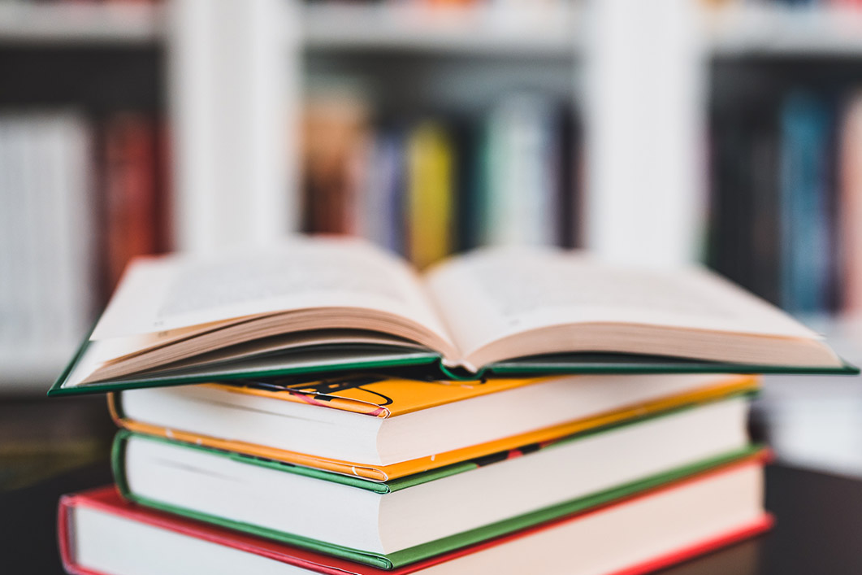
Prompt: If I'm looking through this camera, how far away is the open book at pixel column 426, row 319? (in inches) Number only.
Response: 20.8

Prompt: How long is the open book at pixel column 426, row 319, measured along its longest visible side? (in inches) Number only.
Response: 10.5

